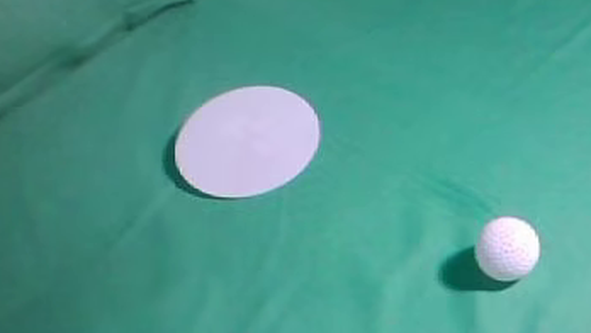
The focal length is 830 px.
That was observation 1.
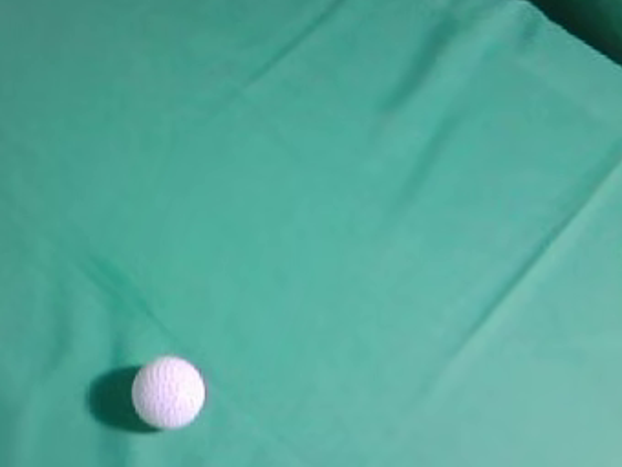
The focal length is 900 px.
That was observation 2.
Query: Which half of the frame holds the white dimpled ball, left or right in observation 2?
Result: Left.
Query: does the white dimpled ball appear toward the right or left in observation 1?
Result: Right.
